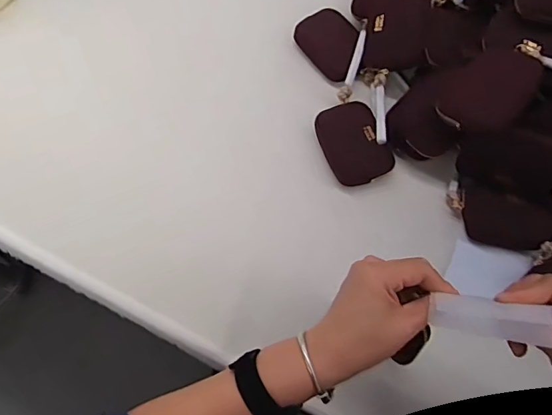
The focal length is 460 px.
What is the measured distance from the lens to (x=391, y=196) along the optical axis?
0.607m

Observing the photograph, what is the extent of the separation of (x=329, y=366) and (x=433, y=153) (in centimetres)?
33.9

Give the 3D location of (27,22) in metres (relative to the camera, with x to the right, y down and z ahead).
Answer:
(-0.394, -0.294, 0.721)

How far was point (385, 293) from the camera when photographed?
0.354m

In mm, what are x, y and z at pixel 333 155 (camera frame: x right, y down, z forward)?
(79, -70, 622)

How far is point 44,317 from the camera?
133.2cm

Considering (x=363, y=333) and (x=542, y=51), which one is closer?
(x=363, y=333)

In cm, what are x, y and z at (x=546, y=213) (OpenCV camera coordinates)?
(33.8, 0.7, 57.8)

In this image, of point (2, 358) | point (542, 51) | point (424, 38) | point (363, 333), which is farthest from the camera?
point (2, 358)

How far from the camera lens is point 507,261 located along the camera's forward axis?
1.875 feet

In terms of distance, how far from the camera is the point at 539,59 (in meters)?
0.544

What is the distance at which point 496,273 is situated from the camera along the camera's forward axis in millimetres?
574

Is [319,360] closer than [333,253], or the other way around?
[319,360]

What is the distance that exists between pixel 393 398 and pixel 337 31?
49.6cm

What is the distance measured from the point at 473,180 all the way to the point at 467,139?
0.067 meters

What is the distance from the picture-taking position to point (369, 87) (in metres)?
0.662

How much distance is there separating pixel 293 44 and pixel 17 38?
17.01 inches

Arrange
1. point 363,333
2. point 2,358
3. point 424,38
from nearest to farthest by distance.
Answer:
point 363,333 < point 424,38 < point 2,358

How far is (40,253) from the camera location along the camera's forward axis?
586mm

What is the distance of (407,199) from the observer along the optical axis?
1.988 feet

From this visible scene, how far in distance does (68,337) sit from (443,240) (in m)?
1.161

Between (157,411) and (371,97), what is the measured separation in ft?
1.594

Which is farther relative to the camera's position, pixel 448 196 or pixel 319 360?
pixel 448 196
